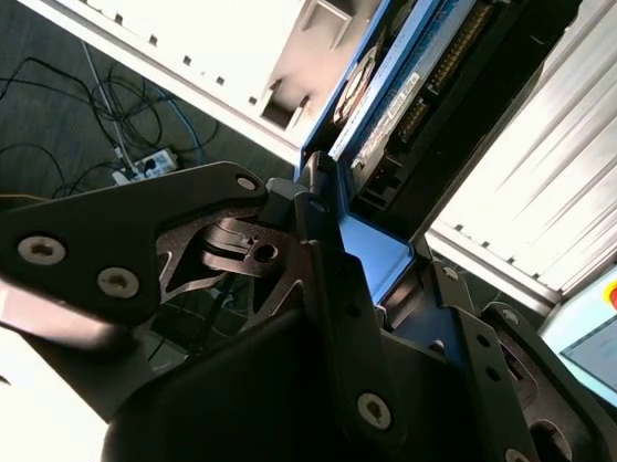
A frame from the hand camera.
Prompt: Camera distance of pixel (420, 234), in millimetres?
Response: 138 mm.

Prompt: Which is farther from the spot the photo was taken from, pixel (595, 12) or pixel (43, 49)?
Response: Pixel (43, 49).

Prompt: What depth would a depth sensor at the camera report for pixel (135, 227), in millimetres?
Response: 82 mm.

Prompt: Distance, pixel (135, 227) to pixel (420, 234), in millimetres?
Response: 88 mm.

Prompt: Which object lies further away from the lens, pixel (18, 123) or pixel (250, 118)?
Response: Pixel (18, 123).

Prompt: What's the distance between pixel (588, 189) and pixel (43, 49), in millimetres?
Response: 1478 mm.

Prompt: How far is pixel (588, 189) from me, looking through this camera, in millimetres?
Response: 471 mm.

